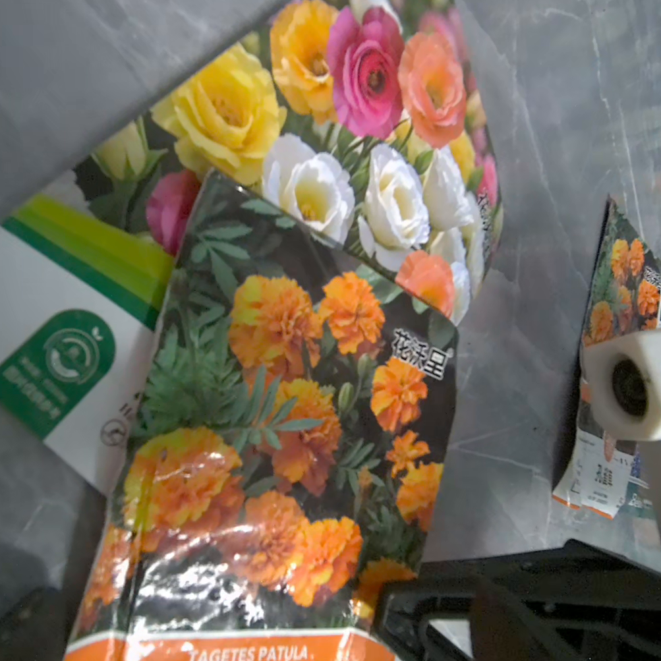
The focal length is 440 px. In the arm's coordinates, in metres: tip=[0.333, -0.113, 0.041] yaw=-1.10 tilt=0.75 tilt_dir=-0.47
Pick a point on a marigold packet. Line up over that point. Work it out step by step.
Marigold packet: pixel (277, 493)
Where the gripper would land: (219, 561)
Offset right in the picture ≈ 0.017 m
Offset up in the picture ≈ 0.014 m
Picture right, in the arm's axes = (cos(yaw), sin(yaw)) = (cos(-1.10), sin(-1.10)) = (0.454, -0.891)
Picture up, in the arm's axes = (-sin(yaw), cos(yaw)) = (0.891, 0.454)
Move = offset right · picture right + offset up · picture up = 0.017 · (0.454, -0.891) + 0.014 · (0.891, 0.454) = (0.020, -0.009) m
Target = tip + move = (0.333, -0.113) + (0.020, -0.009) = (0.353, -0.122) m
Distance to move = √(0.020² + (-0.009)²) = 0.022 m
Lined up to begin with (within 0.02 m)? 0.022 ≥ 0.02, so no
